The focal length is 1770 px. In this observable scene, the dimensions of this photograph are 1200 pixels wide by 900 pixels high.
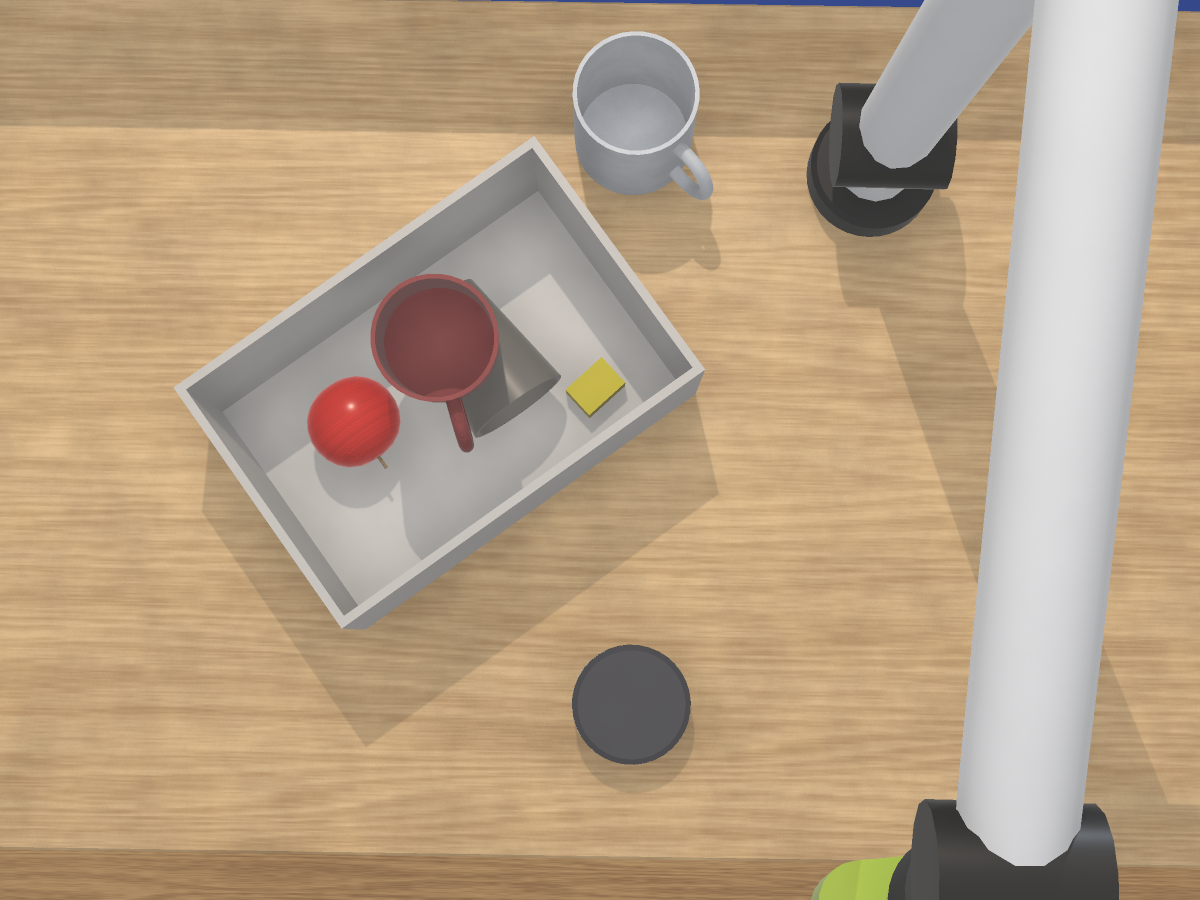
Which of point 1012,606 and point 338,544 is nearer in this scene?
point 1012,606

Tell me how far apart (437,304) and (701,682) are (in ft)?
1.102

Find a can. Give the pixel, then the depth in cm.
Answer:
(631, 704), 126.2 cm

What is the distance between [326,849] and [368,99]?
1.836 feet

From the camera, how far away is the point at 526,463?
1313 millimetres

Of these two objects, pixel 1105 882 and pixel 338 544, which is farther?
pixel 338 544

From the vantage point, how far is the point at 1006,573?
0.744m

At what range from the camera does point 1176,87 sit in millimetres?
1346

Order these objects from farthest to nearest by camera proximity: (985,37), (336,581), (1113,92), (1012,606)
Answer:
(336,581) > (985,37) > (1012,606) > (1113,92)

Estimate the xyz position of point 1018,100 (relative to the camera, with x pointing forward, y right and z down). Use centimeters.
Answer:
(134.5, 31.8, -26.5)

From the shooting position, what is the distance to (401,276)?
1301 mm

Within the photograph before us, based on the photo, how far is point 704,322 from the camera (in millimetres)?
1327

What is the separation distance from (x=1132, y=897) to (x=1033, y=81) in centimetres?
173.2

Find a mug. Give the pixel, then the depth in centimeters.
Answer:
(436, 343), 124.0 centimeters

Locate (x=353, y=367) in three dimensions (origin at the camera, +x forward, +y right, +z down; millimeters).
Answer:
(1320, -184, -61)

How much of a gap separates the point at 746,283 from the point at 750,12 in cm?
21.0

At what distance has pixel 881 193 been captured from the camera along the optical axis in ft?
4.194

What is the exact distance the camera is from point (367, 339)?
1.323 metres

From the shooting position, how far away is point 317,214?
1.336 m
